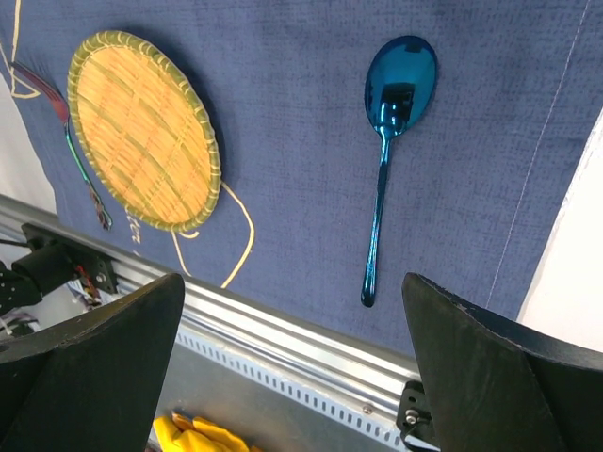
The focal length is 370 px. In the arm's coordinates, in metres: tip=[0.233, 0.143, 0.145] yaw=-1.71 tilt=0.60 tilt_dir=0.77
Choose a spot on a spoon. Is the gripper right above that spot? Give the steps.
Spoon: pixel (399, 92)
Spot straight below the gripper: (384, 176)
Error right in the picture ≈ 0.005 m
Error up in the picture ≈ 0.054 m
Picture right, in the arm's axes = (cos(yaw), sin(yaw)) = (cos(-1.71), sin(-1.71)) = (-0.139, -0.990)
Picture up, in the arm's axes = (-sin(yaw), cos(yaw)) = (0.990, -0.139)
Move = error right × picture right + error up × picture up = 0.005 × (-0.139, -0.990) + 0.054 × (0.990, -0.139) = (0.053, -0.012) m
Target = tip + move = (0.233, 0.143) + (0.053, -0.012) = (0.286, 0.131) m
Length of the move = √(0.053² + (-0.012)²) = 0.054 m
Lined up (within 0.02 m)? 0.054 ≥ 0.02, so no
